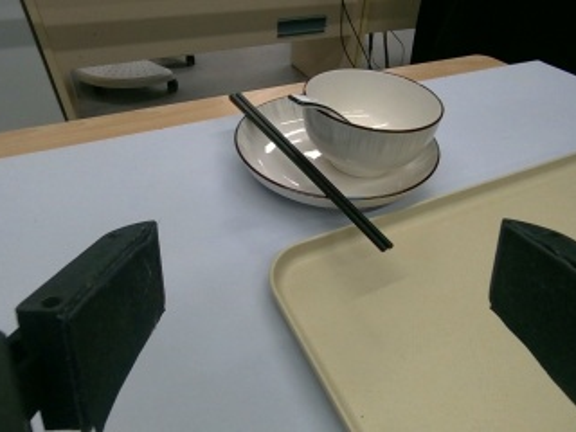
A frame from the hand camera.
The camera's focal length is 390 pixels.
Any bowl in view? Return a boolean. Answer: true
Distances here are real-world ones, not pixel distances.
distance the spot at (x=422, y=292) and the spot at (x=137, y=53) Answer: 134.3 cm
